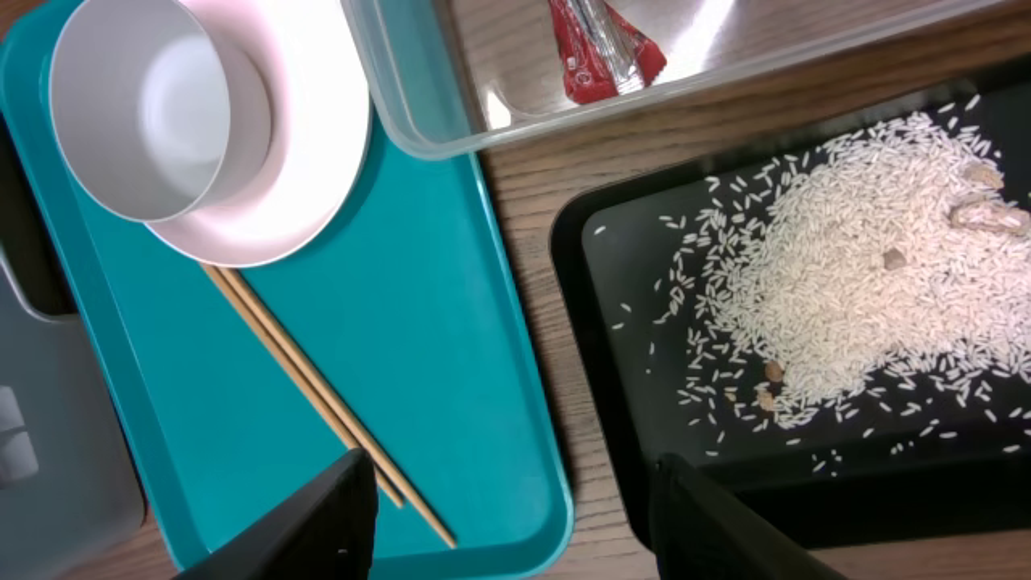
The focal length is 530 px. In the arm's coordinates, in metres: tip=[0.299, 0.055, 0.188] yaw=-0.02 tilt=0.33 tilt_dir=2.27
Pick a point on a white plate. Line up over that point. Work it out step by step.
White plate: pixel (292, 33)
Going straight down, the gripper lands at: (593, 290)
Gap right in the image: about -0.172 m
Gap up in the image: about 0.140 m
Image right, in the arm's axes = (cos(yaw), sin(yaw)) = (cos(-0.02), sin(-0.02)) = (1.000, -0.020)
Image up, in the arm's axes = (-sin(yaw), cos(yaw)) = (0.020, 1.000)
Move = gap right * image right + gap up * image up = -0.172 * (1.000, -0.020) + 0.140 * (0.020, 1.000) = (-0.169, 0.143) m
Goal = tip + move = (0.299, 0.055) + (-0.169, 0.143) = (0.130, 0.198) m
Distance to move = sqrt((-0.169)^2 + 0.143^2) = 0.221 m
Lined up before the move (within 0.02 m)? 0.221 >= 0.02, so no
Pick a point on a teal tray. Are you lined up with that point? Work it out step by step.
Teal tray: pixel (392, 298)
Going straight down, the gripper lands at: (593, 290)
Gap right in the image: about -0.118 m
Gap up in the image: about -0.011 m
Image right, in the arm's axes = (cos(yaw), sin(yaw)) = (cos(-0.02), sin(-0.02)) = (1.000, -0.020)
Image up, in the arm's axes = (-sin(yaw), cos(yaw)) = (0.020, 1.000)
Move = gap right * image right + gap up * image up = -0.118 * (1.000, -0.020) + (-0.011) * (0.020, 1.000) = (-0.118, -0.009) m
Goal = tip + move = (0.299, 0.055) + (-0.118, -0.009) = (0.181, 0.046) m
Distance to move = sqrt((-0.118)^2 + (-0.009)^2) = 0.118 m
Lined up (within 0.02 m)? 0.118 >= 0.02, so no
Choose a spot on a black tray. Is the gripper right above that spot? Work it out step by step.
Black tray: pixel (946, 488)
Going straight down, the gripper lands at: (593, 290)
Gap right in the image: about 0.174 m
Gap up in the image: about -0.088 m
Image right, in the arm's axes = (cos(yaw), sin(yaw)) = (cos(-0.02), sin(-0.02)) = (1.000, -0.020)
Image up, in the arm's axes = (-sin(yaw), cos(yaw)) = (0.020, 1.000)
Move = gap right * image right + gap up * image up = 0.174 * (1.000, -0.020) + (-0.088) * (0.020, 1.000) = (0.172, -0.091) m
Goal = tip + move = (0.299, 0.055) + (0.172, -0.091) = (0.471, -0.036) m
Distance to move = sqrt(0.172^2 + (-0.091)^2) = 0.195 m
Lined up (within 0.02 m)? 0.195 >= 0.02, so no
